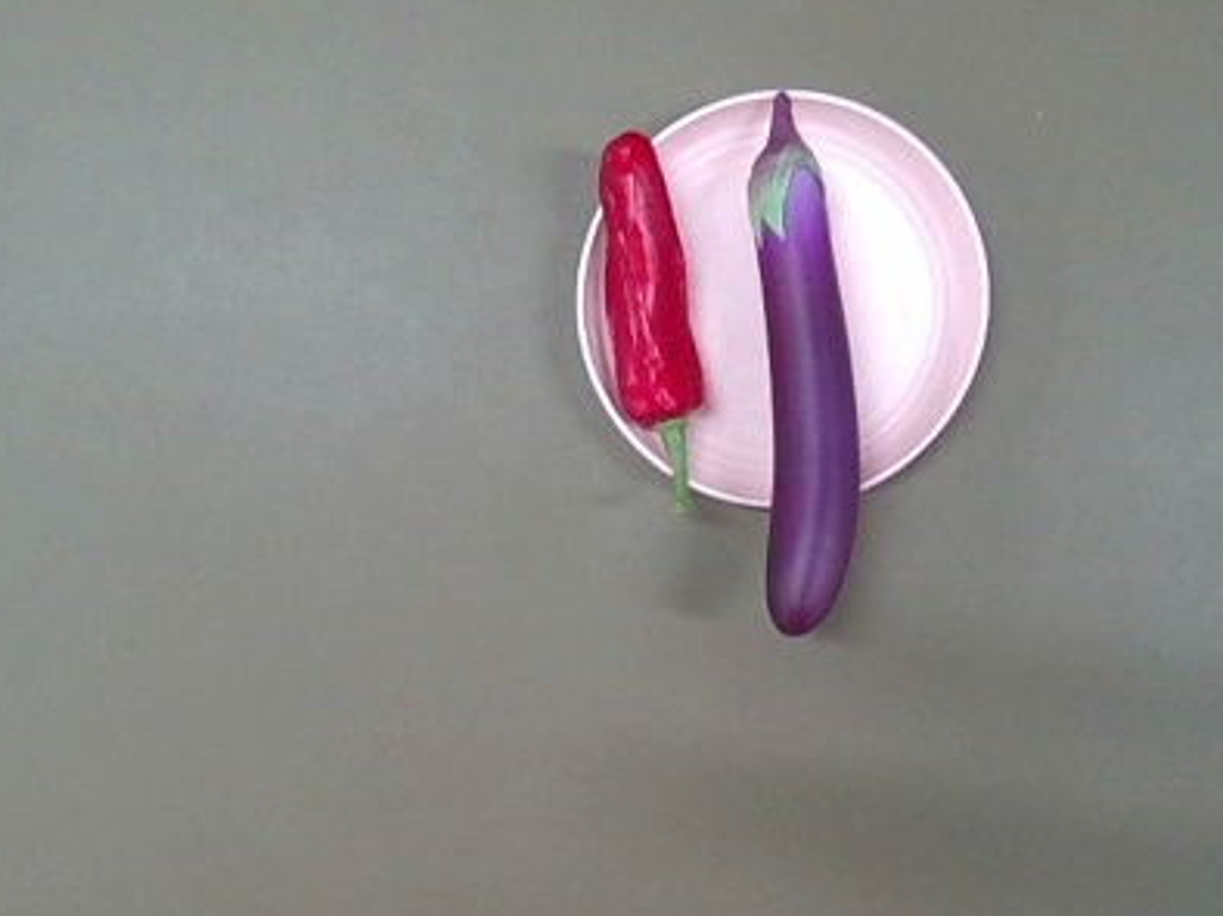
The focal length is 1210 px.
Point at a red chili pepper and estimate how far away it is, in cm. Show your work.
Pixel: (659, 386)
Edges: (610, 328), (687, 316)
Size in pixels = sqrt((687 - 610)^2 + (328 - 316)^2) = 78 px
Real size: about 3.6 cm
Distance from the camera = focal length * real size / size in pixels = 1210 * 3.6 / 78 = 55.8 cm
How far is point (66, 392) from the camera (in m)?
0.62
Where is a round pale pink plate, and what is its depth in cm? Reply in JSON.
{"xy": [901, 225], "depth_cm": 59.0}
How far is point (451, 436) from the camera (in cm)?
61.9
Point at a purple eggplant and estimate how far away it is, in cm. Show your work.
Pixel: (811, 504)
Edges: (795, 128), (818, 624)
Size in pixels = sqrt((818 - 795)^2 + (624 - 128)^2) = 497 px
Real size: about 23.3 cm
Distance from the camera = focal length * real size / size in pixels = 1210 * 23.3 / 497 = 56.7 cm
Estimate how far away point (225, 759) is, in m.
0.64
